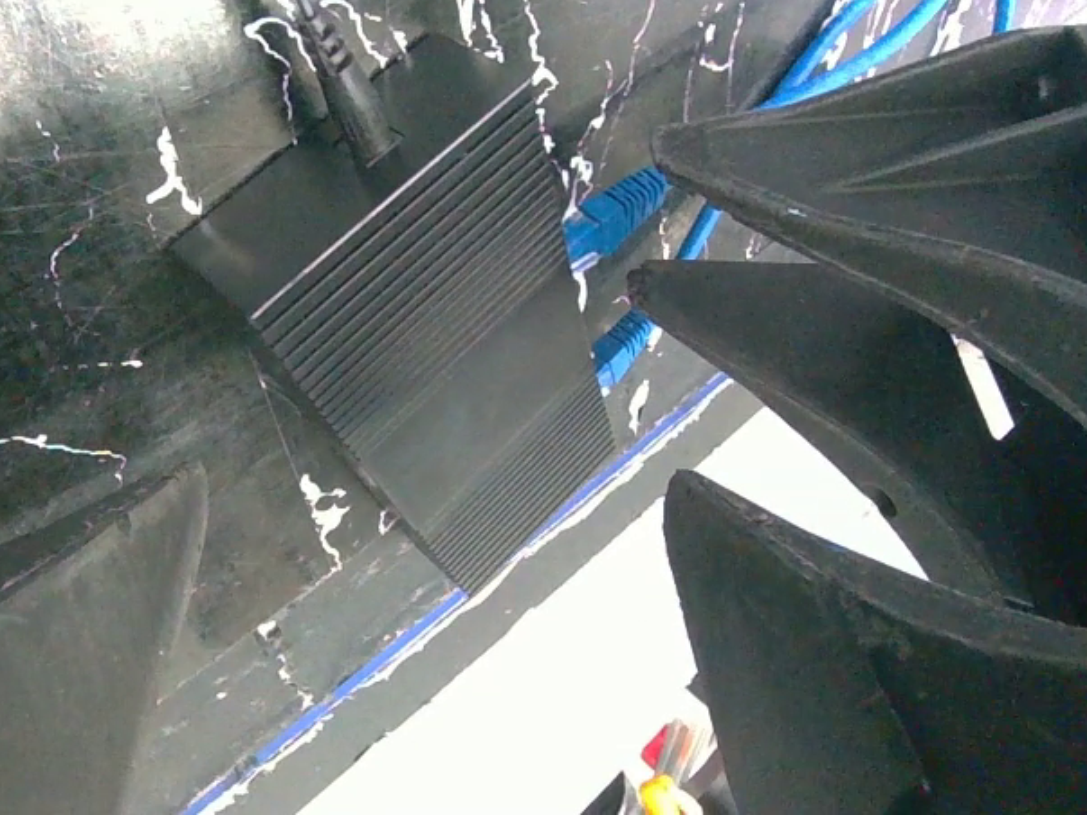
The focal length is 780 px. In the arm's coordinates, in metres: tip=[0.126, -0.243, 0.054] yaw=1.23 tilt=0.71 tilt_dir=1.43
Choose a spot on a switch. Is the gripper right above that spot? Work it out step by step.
Switch: pixel (451, 348)
Spot straight below the gripper: (371, 427)
Offset right in the image ~ 0.021 m
Offset up in the image ~ 0.010 m
Image right, in the arm's axes = (cos(yaw), sin(yaw)) = (cos(1.23), sin(1.23)) = (0.334, 0.942)
Image up, in the arm's axes = (-sin(yaw), cos(yaw)) = (-0.942, 0.334)
Move = offset right * image right + offset up * image up = 0.021 * (0.334, 0.942) + 0.010 * (-0.942, 0.334) = (-0.002, 0.023) m
New position = tip + move = (0.126, -0.243) + (-0.002, 0.023) = (0.124, -0.220) m
Distance to move = sqrt((-0.002)**2 + 0.023**2) = 0.023 m
Lined up (within 0.02 m)? 0.023 >= 0.02, so no
